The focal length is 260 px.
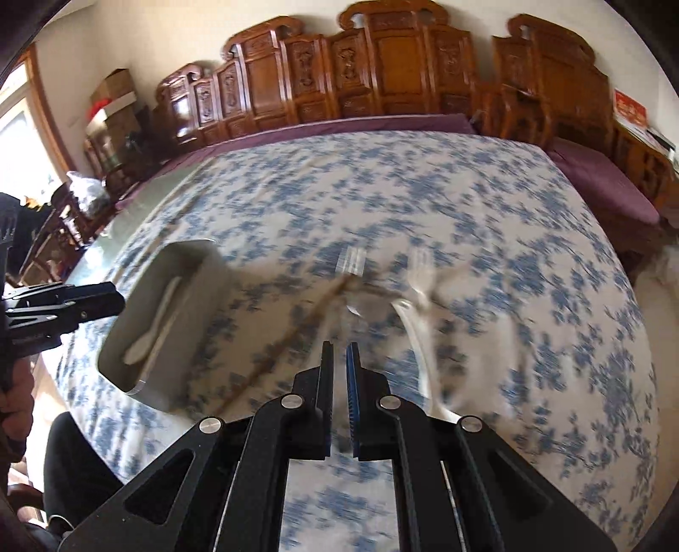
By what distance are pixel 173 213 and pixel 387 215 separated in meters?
0.49

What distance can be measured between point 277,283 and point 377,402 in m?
0.24

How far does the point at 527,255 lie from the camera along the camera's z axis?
10.06 inches

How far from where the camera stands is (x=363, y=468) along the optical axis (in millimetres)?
163

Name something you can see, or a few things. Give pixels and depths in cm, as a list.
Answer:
- desk (552, 276): 22.9 cm
- metal fork (352, 261): 29.9 cm

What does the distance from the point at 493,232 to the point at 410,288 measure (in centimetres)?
14.8

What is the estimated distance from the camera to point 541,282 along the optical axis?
22.9 cm

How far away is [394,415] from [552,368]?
20.8cm

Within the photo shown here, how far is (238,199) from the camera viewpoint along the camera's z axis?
46.5cm

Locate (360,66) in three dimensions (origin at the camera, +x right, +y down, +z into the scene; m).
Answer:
(0.106, -1.034, 0.901)

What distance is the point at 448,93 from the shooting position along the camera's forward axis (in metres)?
0.87

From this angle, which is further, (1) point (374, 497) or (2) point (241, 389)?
(2) point (241, 389)

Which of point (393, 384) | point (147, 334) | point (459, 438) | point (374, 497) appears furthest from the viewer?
point (147, 334)

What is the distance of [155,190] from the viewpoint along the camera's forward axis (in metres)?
0.71

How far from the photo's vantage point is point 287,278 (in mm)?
302

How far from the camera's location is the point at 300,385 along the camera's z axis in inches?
3.62

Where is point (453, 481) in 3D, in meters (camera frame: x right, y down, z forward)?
(0.034, 0.058, 0.056)

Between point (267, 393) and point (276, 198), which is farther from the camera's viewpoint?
point (276, 198)
